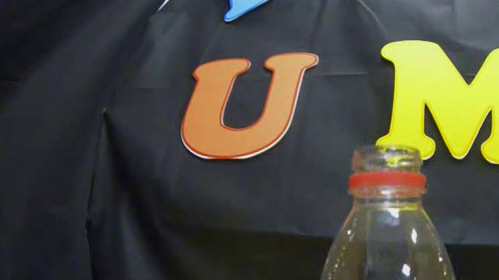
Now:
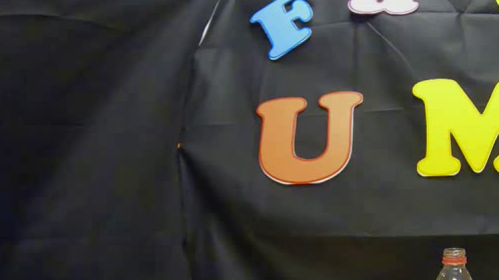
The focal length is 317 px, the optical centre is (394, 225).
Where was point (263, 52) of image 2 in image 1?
[219, 14]
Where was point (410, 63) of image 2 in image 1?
[383, 24]
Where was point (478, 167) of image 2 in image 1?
[459, 152]
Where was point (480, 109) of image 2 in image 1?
[467, 79]
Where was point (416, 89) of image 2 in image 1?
[386, 50]
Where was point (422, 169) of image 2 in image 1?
[382, 148]
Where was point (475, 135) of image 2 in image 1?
[458, 110]
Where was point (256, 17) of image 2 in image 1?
out of view
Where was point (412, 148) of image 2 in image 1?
[372, 121]
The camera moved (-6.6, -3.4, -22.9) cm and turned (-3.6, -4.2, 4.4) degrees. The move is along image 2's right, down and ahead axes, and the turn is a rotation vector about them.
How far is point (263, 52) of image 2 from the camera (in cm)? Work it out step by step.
Same point in image 1: (219, 14)
Lens distortion: too large to triangulate
Estimated depth ≈ 79.9 cm
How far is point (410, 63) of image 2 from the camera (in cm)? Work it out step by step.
Same point in image 1: (383, 24)
Lens distortion: too large to triangulate
Estimated depth ≈ 76.5 cm
